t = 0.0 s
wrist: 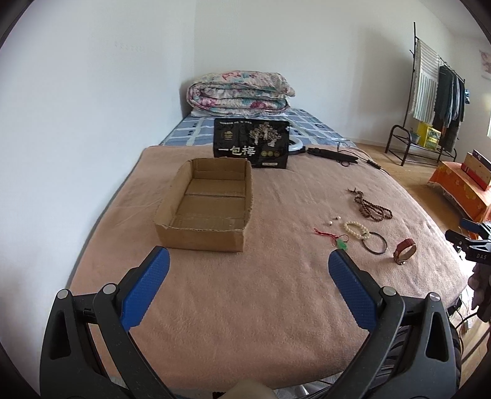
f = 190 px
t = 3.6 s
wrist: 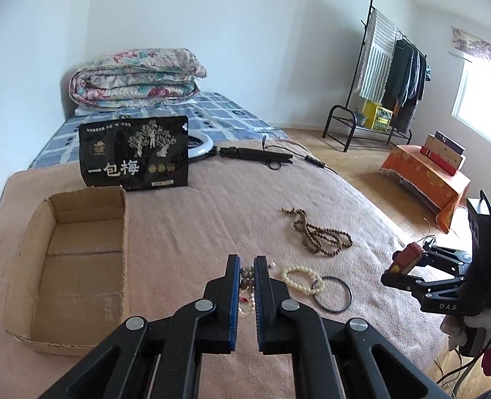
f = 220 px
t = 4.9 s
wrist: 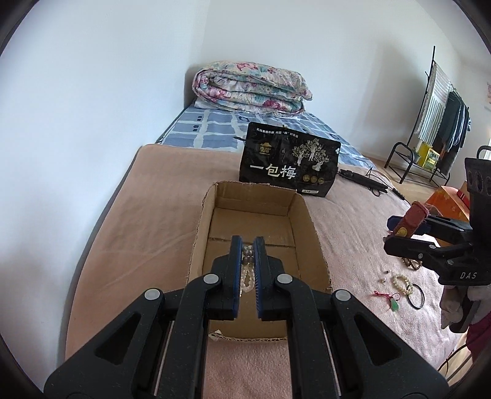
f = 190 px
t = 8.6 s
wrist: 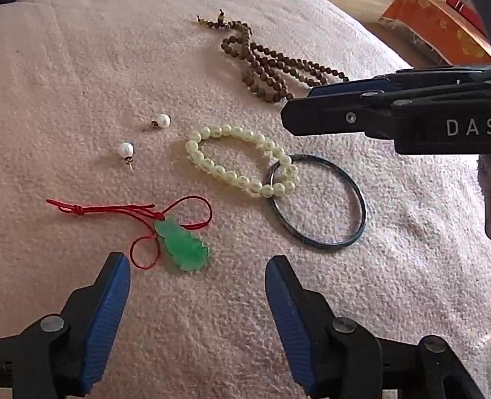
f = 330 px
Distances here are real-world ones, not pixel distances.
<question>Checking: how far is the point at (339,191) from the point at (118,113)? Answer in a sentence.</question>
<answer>From the point at (339,191) to the point at (118,113) it is 5.9 inches.</answer>
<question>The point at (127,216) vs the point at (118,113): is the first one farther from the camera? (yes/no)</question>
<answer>no</answer>
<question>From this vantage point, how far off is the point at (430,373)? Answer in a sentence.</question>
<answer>The point at (430,373) appears at a camera distance of 2.4 inches.</answer>
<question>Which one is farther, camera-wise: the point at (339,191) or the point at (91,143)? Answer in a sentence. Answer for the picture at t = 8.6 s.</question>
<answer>Between the point at (339,191) and the point at (91,143), the greater distance from the camera belongs to the point at (339,191).</answer>
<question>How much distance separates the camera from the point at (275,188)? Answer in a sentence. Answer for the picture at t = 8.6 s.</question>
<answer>The distance from the camera to the point at (275,188) is 7.3 inches.</answer>
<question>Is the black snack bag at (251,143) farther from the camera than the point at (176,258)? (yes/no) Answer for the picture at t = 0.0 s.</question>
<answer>yes</answer>
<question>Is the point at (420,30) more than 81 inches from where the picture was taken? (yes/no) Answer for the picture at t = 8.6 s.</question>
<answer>no</answer>
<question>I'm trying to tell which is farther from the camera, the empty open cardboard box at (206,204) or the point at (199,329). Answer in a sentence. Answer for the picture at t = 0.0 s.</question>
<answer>Between the empty open cardboard box at (206,204) and the point at (199,329), the object deeper in the scene is the empty open cardboard box at (206,204).</answer>
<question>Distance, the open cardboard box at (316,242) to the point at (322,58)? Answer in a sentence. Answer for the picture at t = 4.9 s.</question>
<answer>The segment joining the open cardboard box at (316,242) and the point at (322,58) has a length of 67.1 inches.</answer>
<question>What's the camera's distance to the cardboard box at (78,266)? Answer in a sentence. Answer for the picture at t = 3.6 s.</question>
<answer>Looking through the camera, the cardboard box at (78,266) is about 9.9 inches away.</answer>
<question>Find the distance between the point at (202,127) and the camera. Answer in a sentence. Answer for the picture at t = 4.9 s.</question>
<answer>From where the picture was taken, the point at (202,127) is about 30.9 inches away.</answer>
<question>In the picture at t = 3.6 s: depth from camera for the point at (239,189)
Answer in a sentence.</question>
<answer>Along the camera's viewing axis, the point at (239,189) is 19.5 inches out.</answer>
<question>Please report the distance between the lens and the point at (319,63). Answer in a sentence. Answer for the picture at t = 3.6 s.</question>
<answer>From where the picture was taken, the point at (319,63) is about 70.2 inches away.</answer>
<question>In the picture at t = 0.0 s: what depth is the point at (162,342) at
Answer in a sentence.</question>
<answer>Along the camera's viewing axis, the point at (162,342) is 7.8 inches out.</answer>
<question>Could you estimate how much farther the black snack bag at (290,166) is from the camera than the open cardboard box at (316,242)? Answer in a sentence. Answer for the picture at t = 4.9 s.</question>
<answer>The distance from the camera to the black snack bag at (290,166) minus the distance to the open cardboard box at (316,242) comes out to 6.4 inches.</answer>
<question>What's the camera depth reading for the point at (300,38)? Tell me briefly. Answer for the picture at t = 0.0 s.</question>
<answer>The point at (300,38) is at a depth of 49.5 inches.</answer>
